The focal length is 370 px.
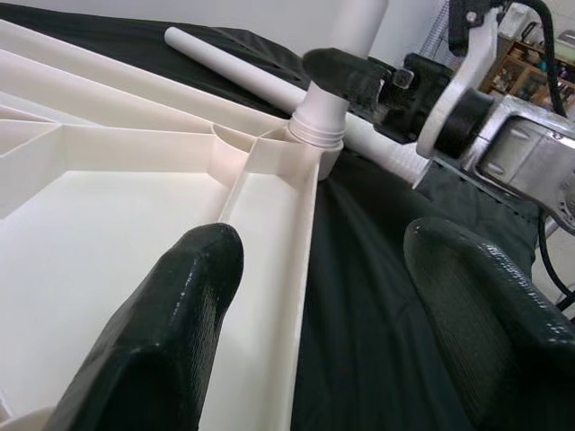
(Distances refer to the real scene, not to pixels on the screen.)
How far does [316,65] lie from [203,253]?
0.229 meters

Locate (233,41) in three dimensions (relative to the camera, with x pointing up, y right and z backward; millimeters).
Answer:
(311, -105, -650)

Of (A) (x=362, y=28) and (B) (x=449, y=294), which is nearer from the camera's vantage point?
(B) (x=449, y=294)

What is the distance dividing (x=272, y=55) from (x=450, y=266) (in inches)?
26.35

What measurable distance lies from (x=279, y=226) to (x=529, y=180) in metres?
0.152

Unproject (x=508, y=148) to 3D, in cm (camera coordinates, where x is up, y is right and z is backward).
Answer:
(3.9, 12.3, -20.7)

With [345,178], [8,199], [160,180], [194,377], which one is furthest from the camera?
[345,178]

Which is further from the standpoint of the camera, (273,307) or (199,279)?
(273,307)

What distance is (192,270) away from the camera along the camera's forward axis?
6.9 cm

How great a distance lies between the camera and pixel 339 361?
0.194 m

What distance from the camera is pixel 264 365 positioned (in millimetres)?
163

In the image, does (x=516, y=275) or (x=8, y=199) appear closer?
(x=516, y=275)

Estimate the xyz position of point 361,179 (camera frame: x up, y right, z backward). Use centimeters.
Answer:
(3.9, 7.3, -38.4)

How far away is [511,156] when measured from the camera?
0.207m

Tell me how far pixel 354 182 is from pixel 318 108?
0.335ft

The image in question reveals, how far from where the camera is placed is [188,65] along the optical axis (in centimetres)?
49.2

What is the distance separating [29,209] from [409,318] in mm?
233

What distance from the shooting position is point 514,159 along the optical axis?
0.207 m

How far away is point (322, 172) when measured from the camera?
337mm

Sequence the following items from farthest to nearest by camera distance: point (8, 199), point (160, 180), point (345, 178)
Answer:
point (345, 178) → point (160, 180) → point (8, 199)

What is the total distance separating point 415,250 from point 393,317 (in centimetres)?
15.0

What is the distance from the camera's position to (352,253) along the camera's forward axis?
0.893 ft

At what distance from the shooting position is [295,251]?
0.761 ft
